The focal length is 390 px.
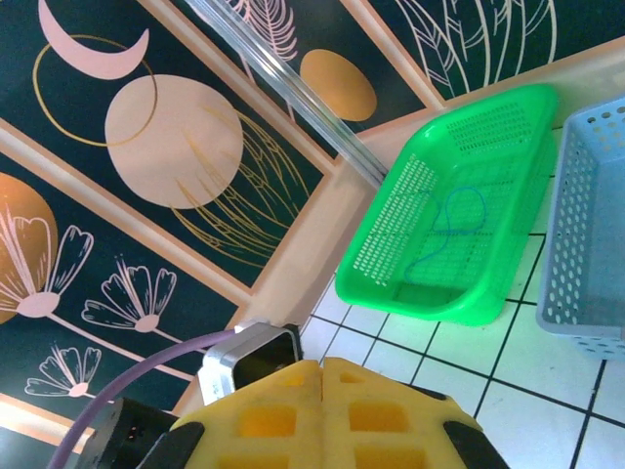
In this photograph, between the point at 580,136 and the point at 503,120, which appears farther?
the point at 503,120

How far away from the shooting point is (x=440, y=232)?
0.637 m

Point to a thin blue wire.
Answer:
(454, 220)

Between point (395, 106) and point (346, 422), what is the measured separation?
0.750m

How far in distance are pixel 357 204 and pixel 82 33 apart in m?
0.634

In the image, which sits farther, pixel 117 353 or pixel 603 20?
pixel 117 353

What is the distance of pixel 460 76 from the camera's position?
0.604m

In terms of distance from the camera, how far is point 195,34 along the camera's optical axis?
0.736 meters

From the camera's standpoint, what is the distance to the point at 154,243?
70.9cm

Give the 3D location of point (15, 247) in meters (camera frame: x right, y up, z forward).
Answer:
(-0.469, -0.014, 0.603)

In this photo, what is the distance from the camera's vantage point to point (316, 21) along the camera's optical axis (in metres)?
0.660

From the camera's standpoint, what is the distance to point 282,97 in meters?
0.832

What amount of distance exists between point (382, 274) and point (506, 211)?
0.251 m

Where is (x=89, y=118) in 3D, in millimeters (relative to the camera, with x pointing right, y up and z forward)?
(-380, 204, 652)

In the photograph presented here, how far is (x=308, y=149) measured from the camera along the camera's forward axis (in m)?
0.867

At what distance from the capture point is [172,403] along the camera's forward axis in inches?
28.50

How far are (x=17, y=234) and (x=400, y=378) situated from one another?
2.052ft

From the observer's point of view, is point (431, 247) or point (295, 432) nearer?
point (295, 432)
